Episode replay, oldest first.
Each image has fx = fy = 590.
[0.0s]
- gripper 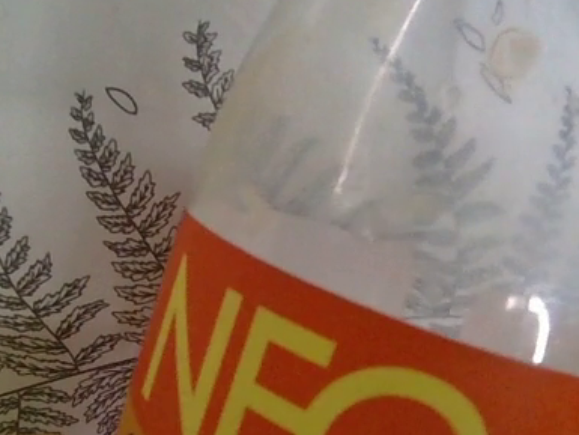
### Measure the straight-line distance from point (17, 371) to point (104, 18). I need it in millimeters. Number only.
55

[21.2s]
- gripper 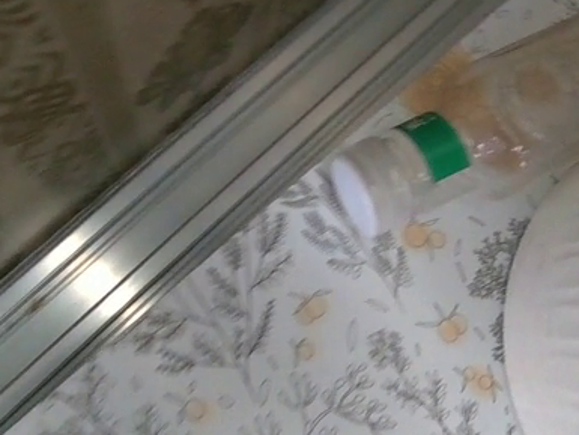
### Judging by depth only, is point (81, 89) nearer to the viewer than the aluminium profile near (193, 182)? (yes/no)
Yes

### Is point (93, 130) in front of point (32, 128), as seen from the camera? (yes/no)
No

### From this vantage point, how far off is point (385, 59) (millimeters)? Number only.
301

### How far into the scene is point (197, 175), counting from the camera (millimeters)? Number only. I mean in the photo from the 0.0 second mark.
90

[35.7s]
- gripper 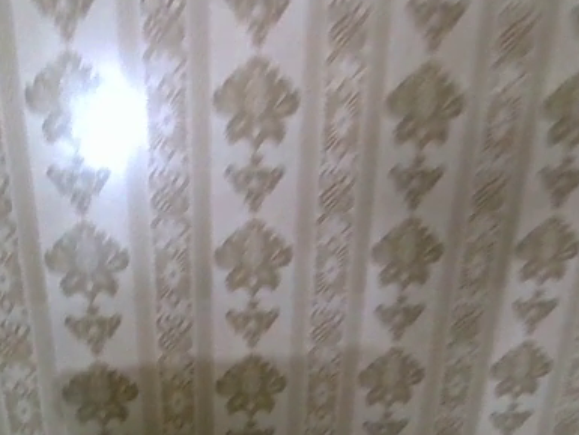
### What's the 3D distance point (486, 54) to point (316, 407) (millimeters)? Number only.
364

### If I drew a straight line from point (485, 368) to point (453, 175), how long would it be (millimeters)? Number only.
215

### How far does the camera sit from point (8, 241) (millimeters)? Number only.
479

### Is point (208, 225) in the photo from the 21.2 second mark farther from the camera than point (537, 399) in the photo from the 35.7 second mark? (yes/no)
No

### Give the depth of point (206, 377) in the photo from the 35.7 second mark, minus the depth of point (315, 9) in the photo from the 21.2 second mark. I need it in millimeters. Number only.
211

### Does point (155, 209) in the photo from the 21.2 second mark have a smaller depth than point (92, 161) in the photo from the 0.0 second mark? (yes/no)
No

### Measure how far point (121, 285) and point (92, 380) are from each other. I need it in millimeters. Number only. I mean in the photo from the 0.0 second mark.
17

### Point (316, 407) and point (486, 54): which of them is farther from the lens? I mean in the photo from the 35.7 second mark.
point (316, 407)

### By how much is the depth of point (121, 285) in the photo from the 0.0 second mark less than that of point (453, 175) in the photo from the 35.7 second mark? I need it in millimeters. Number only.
426

